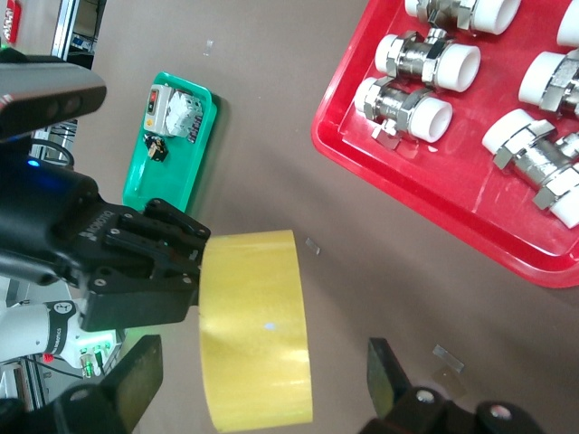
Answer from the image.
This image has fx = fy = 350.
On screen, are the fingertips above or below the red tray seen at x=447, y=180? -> In the photo, the fingertips are below the red tray seen at x=447, y=180.
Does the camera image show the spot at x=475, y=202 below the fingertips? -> No.
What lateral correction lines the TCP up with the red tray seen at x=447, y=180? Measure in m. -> Roughly 0.173 m to the right.
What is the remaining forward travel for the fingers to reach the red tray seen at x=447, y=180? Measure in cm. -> The red tray seen at x=447, y=180 is 20.5 cm ahead.
